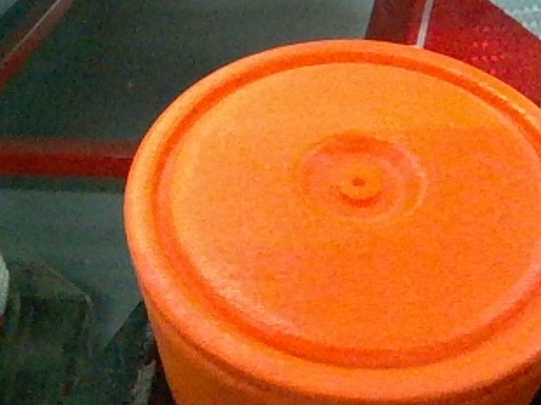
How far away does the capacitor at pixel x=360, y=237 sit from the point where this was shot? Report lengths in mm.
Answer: roughly 64 millimeters
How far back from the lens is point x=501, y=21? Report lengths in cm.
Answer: roughly 53.7 centimeters
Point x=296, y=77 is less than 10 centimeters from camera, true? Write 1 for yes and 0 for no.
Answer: 1
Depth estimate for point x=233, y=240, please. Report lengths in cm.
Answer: roughly 6.4 centimeters
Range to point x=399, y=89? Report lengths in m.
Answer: roughly 0.073 meters
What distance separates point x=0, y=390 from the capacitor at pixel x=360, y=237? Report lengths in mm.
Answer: roughly 732 millimeters
